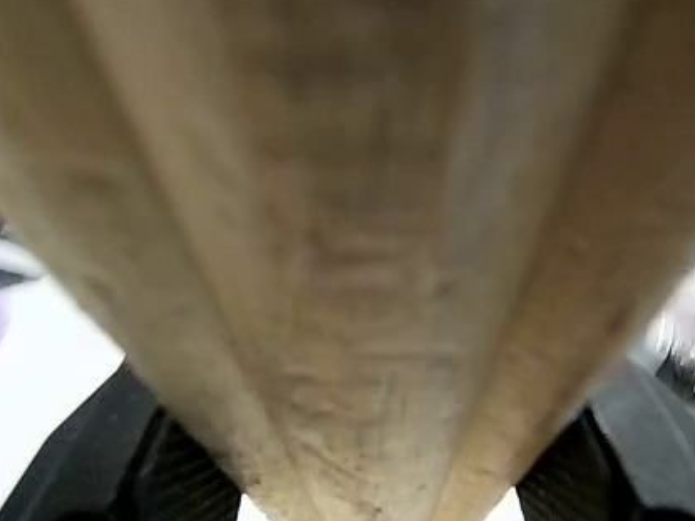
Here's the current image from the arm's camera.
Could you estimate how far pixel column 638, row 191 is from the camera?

Approx. 1.5 in.

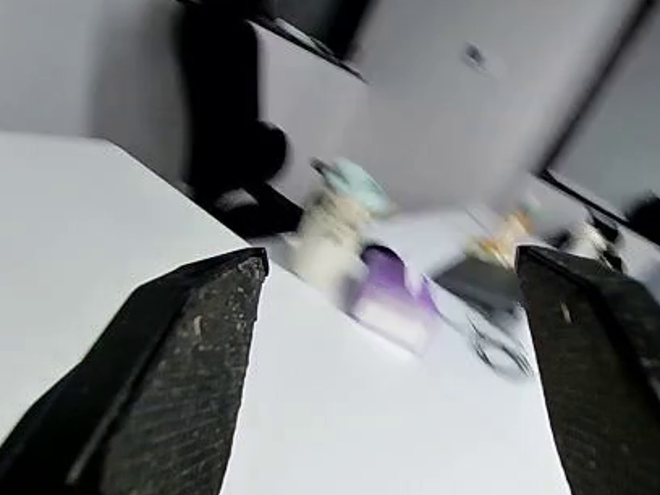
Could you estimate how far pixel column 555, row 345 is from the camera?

Approx. 3.1 in.

